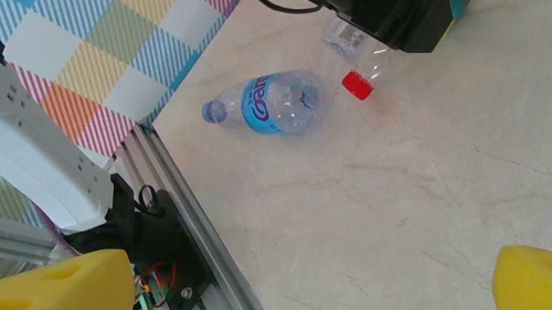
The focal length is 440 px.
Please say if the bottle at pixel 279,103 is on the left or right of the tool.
The answer is left.
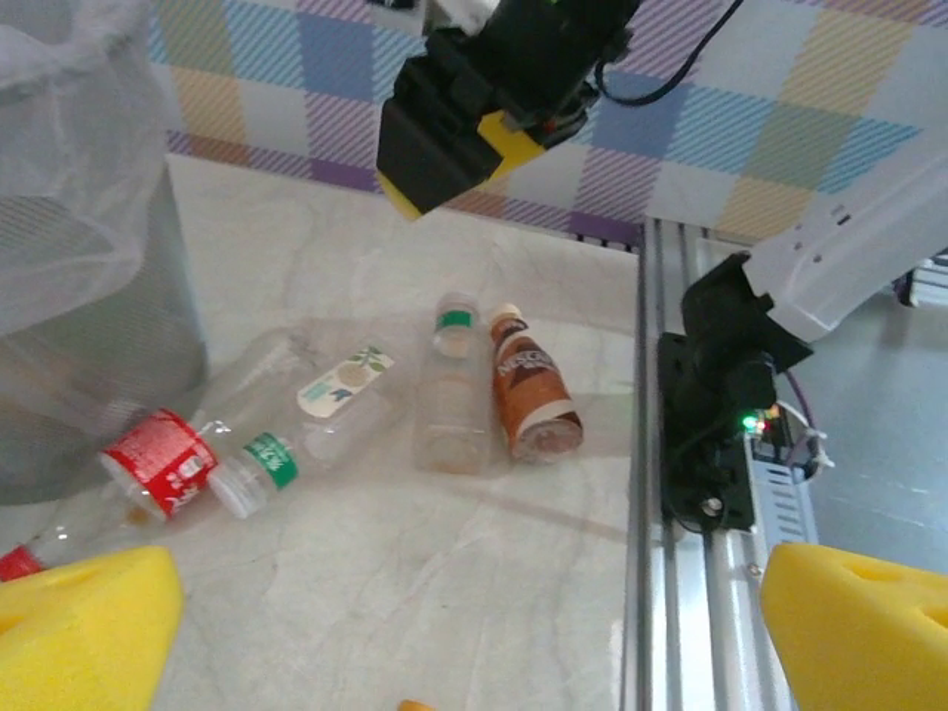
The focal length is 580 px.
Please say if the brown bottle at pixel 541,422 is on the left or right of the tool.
The answer is right.
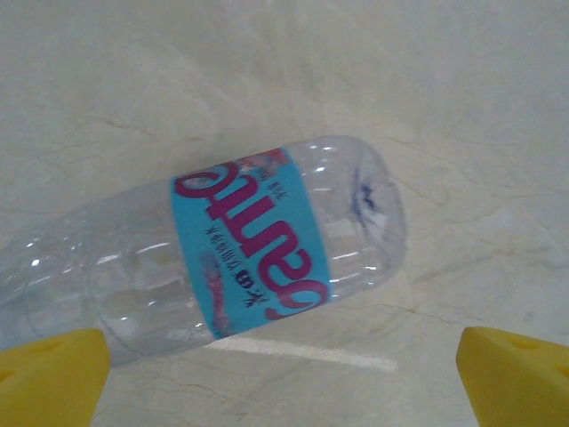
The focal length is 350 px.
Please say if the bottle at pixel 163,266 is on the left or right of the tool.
The answer is left.
